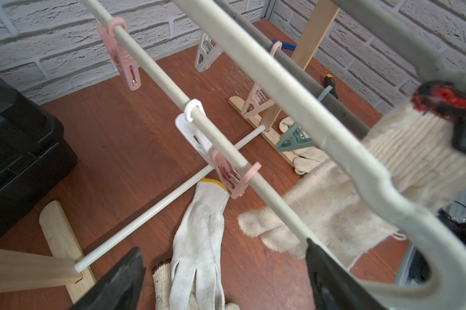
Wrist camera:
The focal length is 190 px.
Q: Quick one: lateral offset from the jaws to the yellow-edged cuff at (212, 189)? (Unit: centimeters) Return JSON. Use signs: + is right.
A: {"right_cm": -2.9}
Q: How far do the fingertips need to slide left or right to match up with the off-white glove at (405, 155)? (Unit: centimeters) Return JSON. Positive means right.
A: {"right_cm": 10.0}
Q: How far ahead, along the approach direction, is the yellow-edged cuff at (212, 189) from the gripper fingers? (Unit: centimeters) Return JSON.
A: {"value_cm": 23.2}
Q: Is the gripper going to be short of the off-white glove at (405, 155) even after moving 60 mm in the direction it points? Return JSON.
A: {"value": false}
